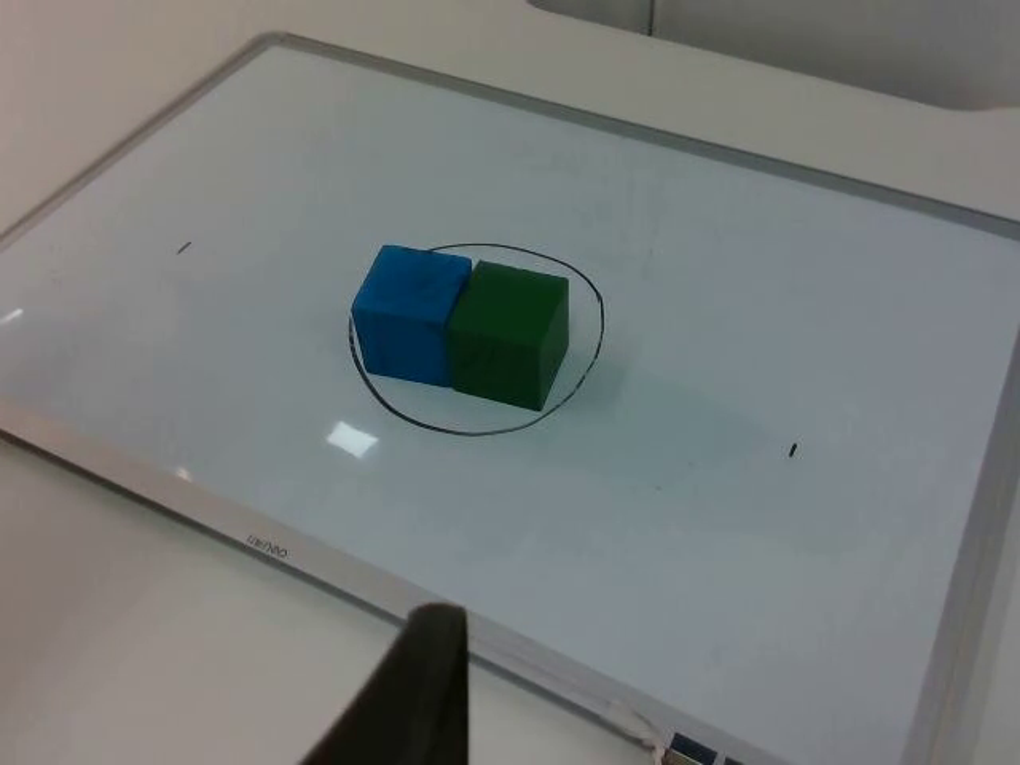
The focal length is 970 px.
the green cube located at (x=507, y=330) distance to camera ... 18.3 in
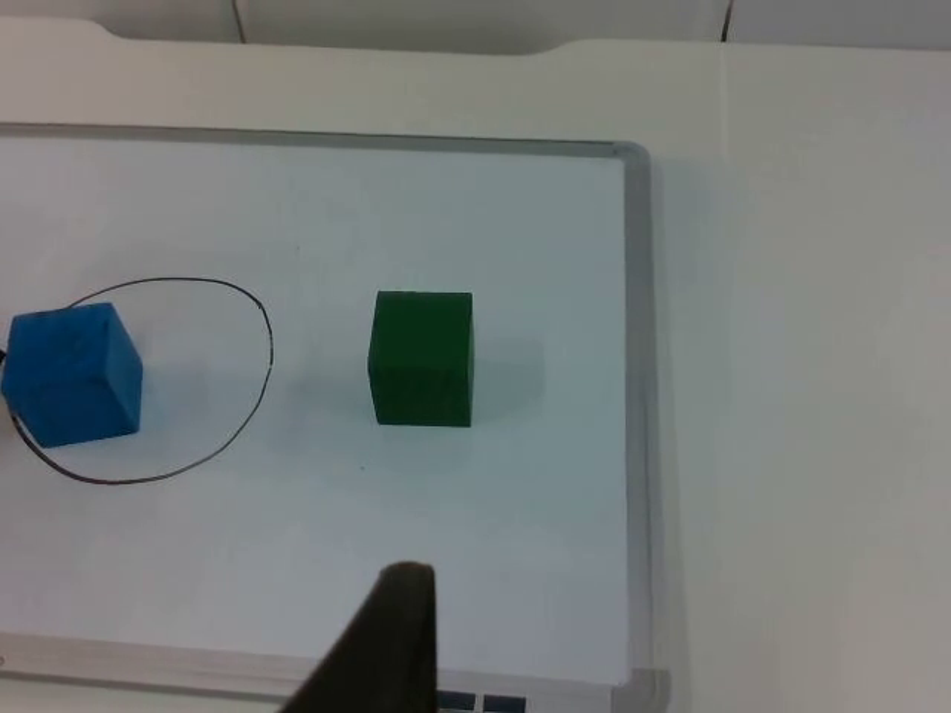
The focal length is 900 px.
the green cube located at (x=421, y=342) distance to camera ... 17.1 in
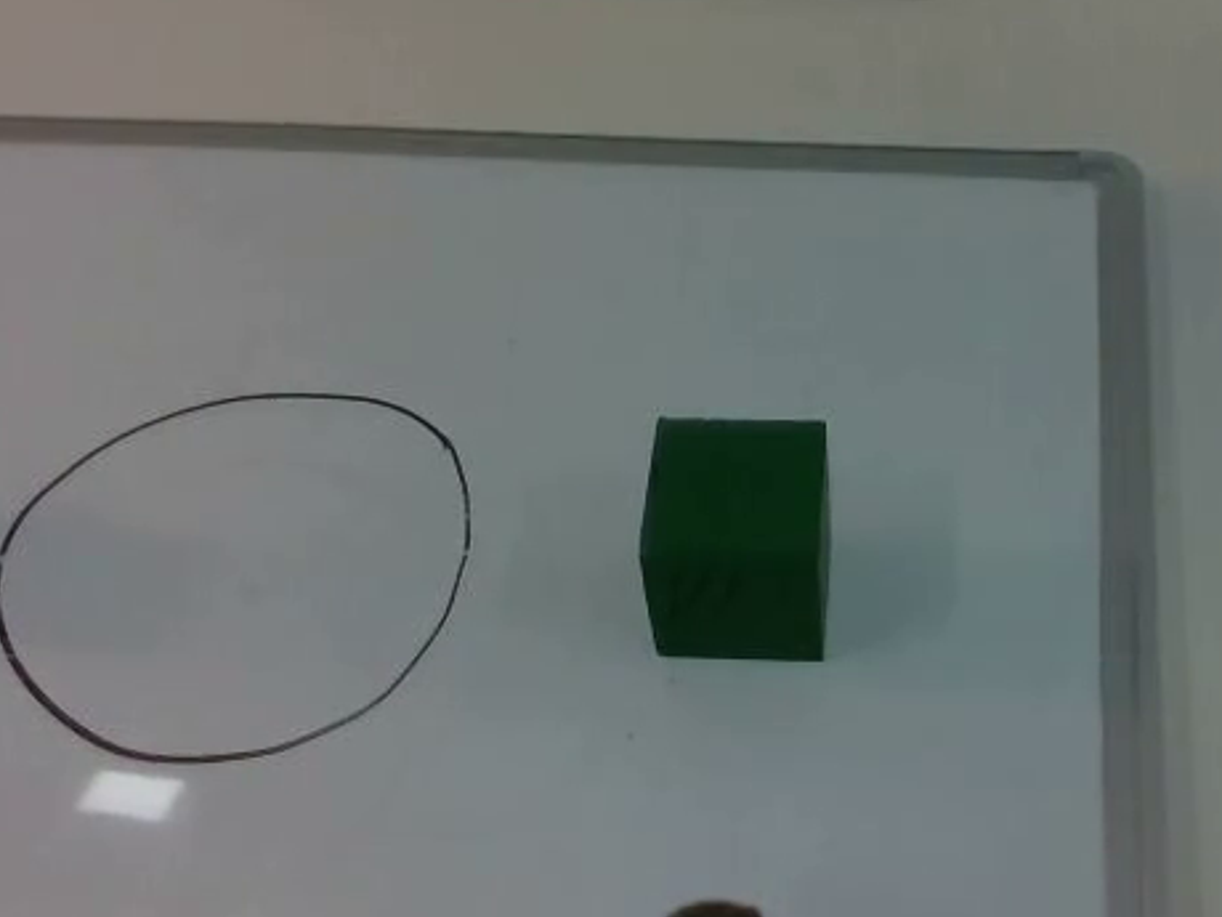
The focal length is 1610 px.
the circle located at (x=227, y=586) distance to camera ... 19.5 in
